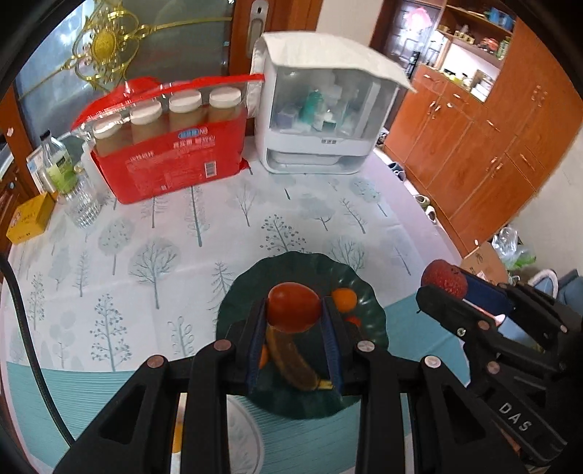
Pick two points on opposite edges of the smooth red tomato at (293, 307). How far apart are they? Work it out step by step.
True size ≈ 2.7 cm
Endpoints: (293, 333), (294, 282)
Apparent size = √((294 - 293)² + (333 - 282)²) = 51 px
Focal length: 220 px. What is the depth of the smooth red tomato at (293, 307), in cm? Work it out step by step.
Distance = focal length × true size / apparent size = 220 × 2.7 / 51 = 11.6 cm
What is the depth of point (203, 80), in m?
0.256
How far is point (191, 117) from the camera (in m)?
0.286
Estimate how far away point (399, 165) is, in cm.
180.4
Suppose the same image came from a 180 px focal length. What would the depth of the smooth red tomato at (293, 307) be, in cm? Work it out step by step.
Distance = focal length × true size / apparent size = 180 × 2.7 / 51 = 9.5 cm
